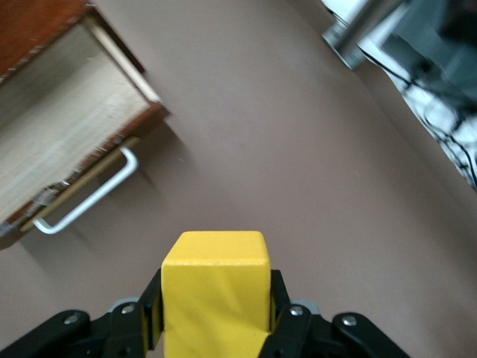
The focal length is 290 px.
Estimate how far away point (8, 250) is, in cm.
54.9
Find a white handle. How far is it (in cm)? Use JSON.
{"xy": [130, 168], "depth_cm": 41.5}
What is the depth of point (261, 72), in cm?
55.9
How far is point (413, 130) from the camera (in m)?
0.566
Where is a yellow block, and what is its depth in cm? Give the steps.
Pixel: (216, 271)
Opposite edges: (162, 294), (269, 294)
Apparent size = 269 - 162 = 107 px
Actual size ≈ 4.9 cm
Distance from the camera = focal length · actual size / apparent size = 290 · 4.9 / 107 = 13.3 cm
